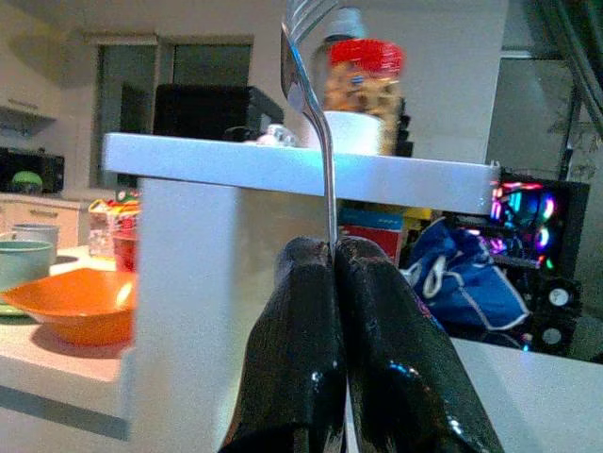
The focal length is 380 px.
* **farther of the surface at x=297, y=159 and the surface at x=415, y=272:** the surface at x=415, y=272
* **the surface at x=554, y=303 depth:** 1.011 m
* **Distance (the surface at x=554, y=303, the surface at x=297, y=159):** 1.016 m
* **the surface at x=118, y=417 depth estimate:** 0.333 m
